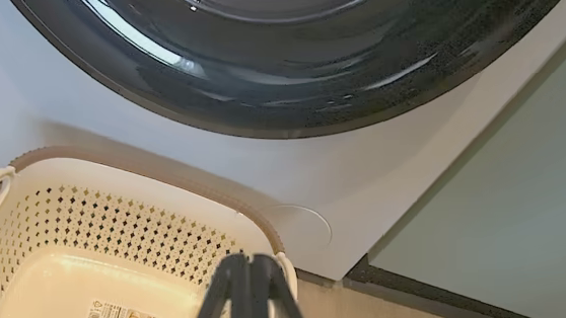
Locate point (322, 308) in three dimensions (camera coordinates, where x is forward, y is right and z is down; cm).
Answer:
(67.8, 5.4, 20.8)

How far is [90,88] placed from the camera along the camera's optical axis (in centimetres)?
50.0

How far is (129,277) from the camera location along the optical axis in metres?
0.580

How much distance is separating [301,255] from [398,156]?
20.6 centimetres

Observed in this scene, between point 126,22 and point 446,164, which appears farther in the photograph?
point 446,164

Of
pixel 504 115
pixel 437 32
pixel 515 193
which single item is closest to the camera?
pixel 437 32

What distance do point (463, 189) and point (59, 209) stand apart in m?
0.449

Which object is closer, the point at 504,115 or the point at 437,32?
the point at 437,32

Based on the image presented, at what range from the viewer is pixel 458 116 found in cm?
49.2

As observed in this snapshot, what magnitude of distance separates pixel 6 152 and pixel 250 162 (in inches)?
11.49

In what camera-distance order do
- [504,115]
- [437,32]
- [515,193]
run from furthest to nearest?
[515,193] → [504,115] → [437,32]

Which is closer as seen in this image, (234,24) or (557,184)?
(234,24)

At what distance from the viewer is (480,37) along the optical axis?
1.316ft

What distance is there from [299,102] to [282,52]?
0.047 meters

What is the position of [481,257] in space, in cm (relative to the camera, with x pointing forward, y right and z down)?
(63.3, 24.9, 12.6)

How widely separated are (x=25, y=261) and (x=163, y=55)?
293 millimetres

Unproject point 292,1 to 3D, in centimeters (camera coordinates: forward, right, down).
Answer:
(42.9, 0.7, -13.1)

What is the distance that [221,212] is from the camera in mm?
552

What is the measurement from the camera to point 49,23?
420 mm

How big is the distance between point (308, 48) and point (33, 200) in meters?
0.325

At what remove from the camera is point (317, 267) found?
0.670 m

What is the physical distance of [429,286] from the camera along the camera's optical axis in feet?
2.311

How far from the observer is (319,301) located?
682mm
